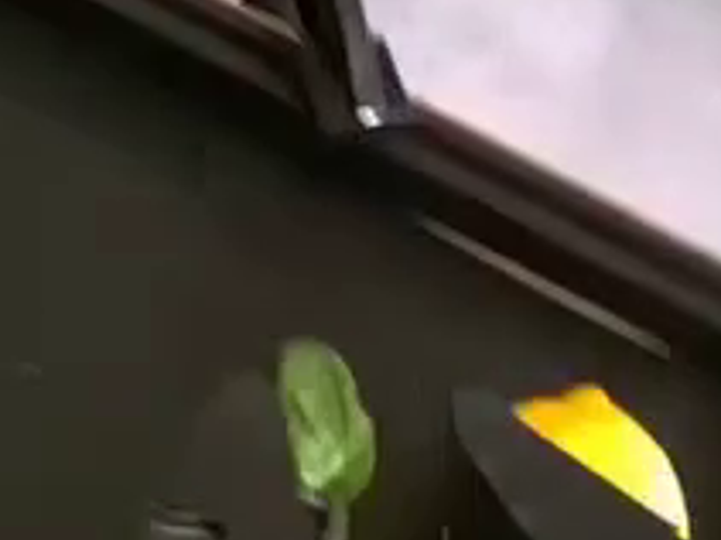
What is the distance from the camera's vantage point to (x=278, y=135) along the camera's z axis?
0.301 m

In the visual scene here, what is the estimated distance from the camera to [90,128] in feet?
0.956

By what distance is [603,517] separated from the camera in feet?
0.276

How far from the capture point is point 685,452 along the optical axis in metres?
0.294

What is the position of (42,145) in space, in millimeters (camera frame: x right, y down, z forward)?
(-83, -32, 286)

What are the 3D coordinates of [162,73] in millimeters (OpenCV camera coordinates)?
(-55, -54, 303)

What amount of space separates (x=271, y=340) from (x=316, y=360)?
0.92 inches

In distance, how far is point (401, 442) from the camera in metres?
0.275

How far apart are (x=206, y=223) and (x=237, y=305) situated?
2.4 centimetres

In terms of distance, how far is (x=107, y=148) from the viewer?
290mm

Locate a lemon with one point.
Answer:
(596, 456)

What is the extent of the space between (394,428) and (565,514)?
7.58 inches

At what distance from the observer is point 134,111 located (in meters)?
0.297

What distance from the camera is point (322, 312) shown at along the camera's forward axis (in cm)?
28.5

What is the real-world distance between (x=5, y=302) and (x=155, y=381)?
41 millimetres
